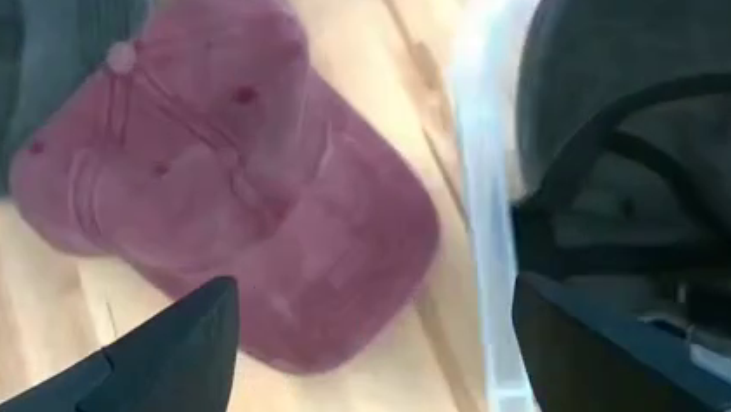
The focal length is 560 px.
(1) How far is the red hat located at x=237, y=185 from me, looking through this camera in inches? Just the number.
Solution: 11.6
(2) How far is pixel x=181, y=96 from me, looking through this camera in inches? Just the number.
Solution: 11.5
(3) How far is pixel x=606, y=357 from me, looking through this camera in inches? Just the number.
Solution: 3.1
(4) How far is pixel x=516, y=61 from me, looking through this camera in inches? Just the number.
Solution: 13.4
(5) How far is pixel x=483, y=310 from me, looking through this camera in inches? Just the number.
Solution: 12.5
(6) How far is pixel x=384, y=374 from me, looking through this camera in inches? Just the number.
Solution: 12.3
